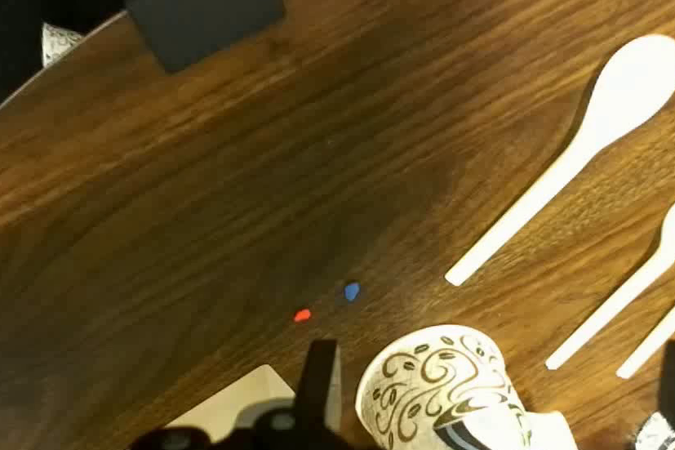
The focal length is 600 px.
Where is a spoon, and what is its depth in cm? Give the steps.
Location: (642, 72)
Opposite edges: (481, 265), (672, 39)
Size in the image = √((672 − 481)² + (265 − 39)²) = 296 px
True size ≈ 13.4 cm
Distance from the camera = focal length × true size ÷ size in the image = 600 × 13.4 ÷ 296 = 27.2 cm
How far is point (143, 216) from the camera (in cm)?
25.2
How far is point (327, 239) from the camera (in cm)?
27.9
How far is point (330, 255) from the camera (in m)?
0.284
